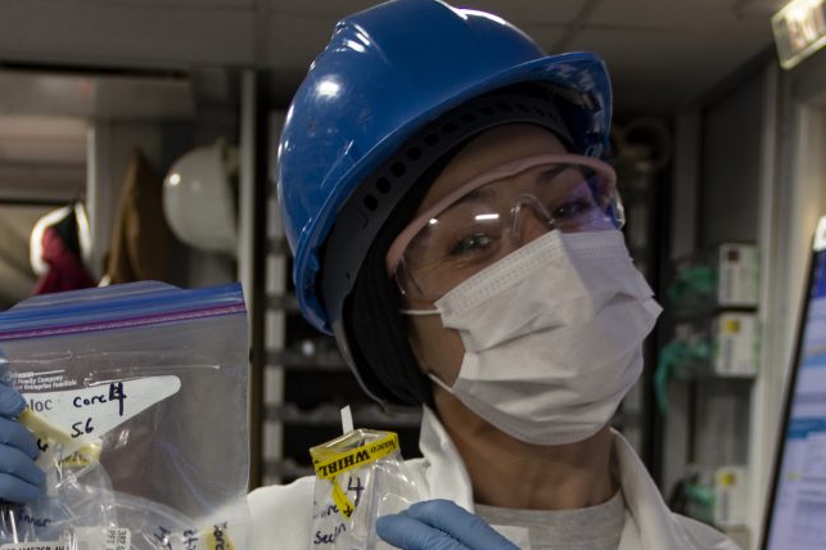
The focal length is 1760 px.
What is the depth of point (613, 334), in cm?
110.6
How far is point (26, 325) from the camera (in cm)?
101.1
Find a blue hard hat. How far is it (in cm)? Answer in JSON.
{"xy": [396, 116], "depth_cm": 108.1}
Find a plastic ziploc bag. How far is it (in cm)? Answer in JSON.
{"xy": [117, 464], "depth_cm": 103.5}
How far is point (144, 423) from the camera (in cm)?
104.2
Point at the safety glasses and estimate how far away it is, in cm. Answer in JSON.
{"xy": [504, 220], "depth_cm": 110.5}
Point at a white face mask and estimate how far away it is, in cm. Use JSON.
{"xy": [551, 337], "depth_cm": 109.5}
